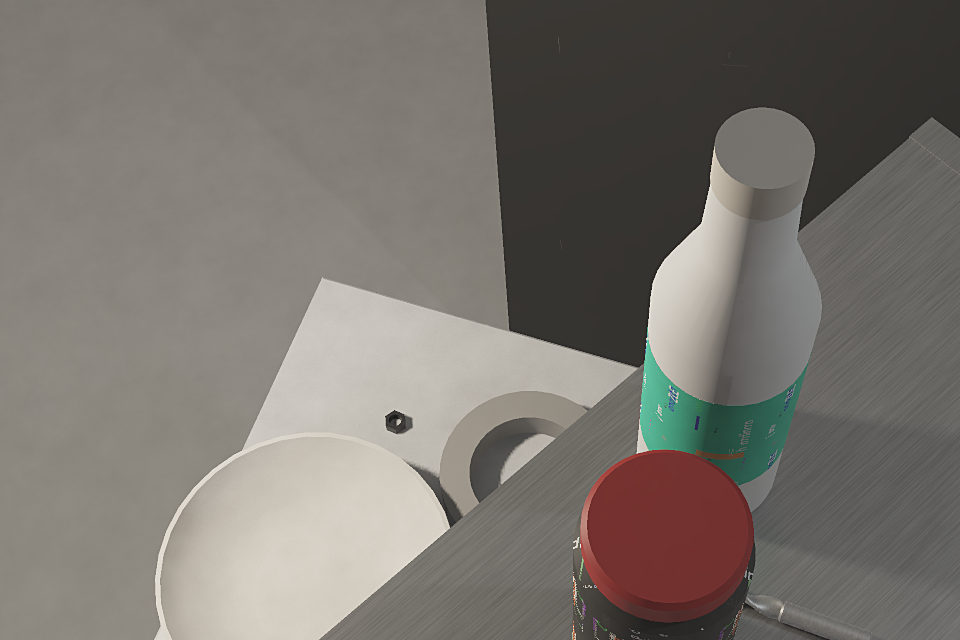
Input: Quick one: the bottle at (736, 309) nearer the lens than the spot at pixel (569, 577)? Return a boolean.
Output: True
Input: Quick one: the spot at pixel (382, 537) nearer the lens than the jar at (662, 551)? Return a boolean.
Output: False
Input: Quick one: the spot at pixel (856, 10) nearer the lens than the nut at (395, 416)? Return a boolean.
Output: False
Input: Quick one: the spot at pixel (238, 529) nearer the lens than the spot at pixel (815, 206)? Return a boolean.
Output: True
